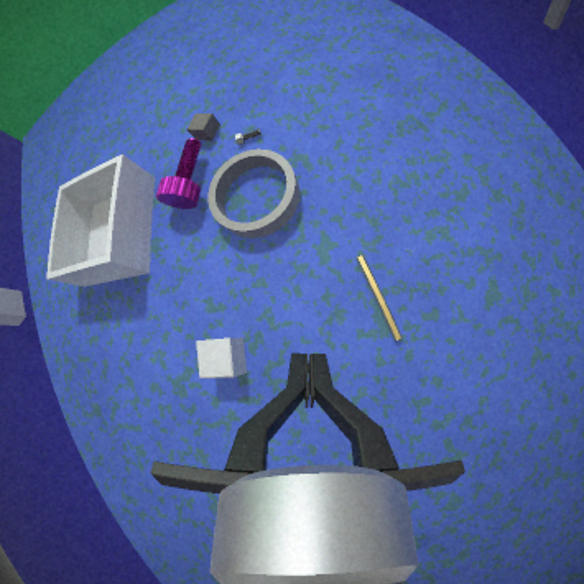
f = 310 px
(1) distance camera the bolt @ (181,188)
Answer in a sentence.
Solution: From the viewpoint of this photo, the bolt @ (181,188) is 0.288 metres away.
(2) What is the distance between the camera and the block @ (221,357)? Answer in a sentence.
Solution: The image puts the block @ (221,357) at a depth of 0.261 metres.
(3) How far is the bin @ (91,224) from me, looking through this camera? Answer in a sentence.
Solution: By my estimate, the bin @ (91,224) is 0.366 metres from the camera.
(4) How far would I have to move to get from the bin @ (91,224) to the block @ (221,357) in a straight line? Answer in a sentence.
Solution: The straight-line distance between the bin @ (91,224) and the block @ (221,357) is 0.293 metres.
